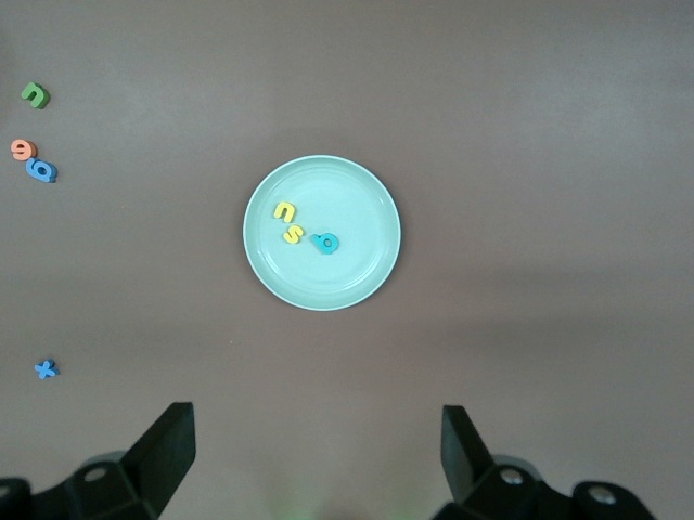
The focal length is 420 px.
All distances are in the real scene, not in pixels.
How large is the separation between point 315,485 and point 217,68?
23.74 inches

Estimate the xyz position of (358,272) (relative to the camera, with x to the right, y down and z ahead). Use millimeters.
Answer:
(11, 14, 557)

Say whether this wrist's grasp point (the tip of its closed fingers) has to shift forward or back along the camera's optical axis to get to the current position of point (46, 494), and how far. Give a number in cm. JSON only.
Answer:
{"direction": "back", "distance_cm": 5.8}

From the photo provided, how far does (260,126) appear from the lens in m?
0.53

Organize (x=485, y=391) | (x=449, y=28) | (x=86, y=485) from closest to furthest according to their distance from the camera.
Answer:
(x=86, y=485) < (x=449, y=28) < (x=485, y=391)

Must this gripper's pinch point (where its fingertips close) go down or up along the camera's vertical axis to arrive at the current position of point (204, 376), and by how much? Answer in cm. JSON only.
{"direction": "down", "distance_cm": 10.5}

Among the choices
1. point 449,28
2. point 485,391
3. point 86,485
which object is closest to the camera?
point 86,485

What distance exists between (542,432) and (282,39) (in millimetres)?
646

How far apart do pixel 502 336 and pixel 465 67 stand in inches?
14.00

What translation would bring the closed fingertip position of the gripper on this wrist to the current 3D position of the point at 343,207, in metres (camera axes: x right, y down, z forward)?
(0.002, -0.129, 0.376)

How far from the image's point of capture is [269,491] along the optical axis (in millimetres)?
639

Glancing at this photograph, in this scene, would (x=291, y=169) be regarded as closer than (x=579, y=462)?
Yes

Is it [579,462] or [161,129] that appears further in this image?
[579,462]

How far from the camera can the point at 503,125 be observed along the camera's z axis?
523 mm

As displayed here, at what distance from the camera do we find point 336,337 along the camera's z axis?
1.919ft

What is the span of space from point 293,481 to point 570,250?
0.52 meters

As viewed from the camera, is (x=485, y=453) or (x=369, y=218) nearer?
(x=485, y=453)

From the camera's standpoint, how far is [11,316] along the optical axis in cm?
58.5

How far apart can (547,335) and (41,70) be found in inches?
29.20

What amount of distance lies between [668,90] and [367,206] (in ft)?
1.30

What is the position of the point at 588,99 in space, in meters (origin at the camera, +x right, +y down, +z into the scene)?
(0.296, -0.202, 0.516)

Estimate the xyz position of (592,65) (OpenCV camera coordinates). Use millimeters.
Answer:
(297, -240, 508)

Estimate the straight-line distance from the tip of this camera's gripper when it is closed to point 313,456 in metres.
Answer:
0.52

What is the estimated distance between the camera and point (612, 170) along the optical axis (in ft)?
1.75

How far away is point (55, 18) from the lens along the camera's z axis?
0.51m

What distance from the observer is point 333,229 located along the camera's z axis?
1.792 feet

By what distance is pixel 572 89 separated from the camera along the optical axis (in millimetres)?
514
